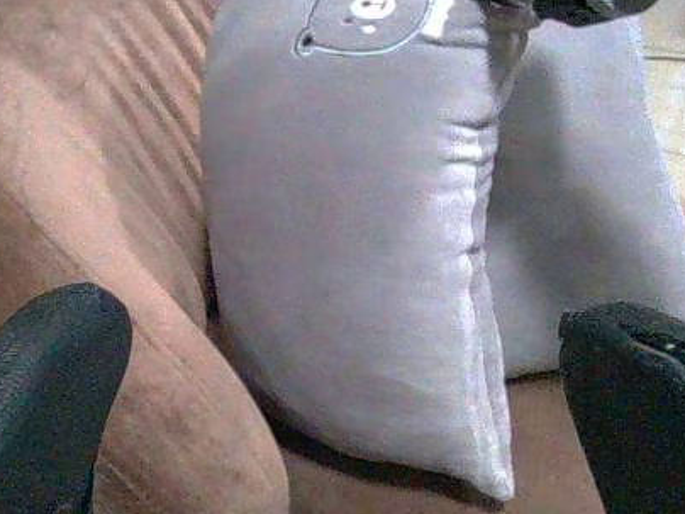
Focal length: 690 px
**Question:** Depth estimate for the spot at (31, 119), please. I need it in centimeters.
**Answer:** 45.9 cm

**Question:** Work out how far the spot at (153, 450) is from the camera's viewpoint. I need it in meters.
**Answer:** 0.349 m

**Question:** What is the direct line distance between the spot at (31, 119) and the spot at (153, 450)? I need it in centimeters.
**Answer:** 25.1 cm

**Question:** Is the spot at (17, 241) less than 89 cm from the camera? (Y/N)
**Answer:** Y

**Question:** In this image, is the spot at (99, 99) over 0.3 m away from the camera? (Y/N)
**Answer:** Y

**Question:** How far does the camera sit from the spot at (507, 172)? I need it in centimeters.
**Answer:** 52.6 cm

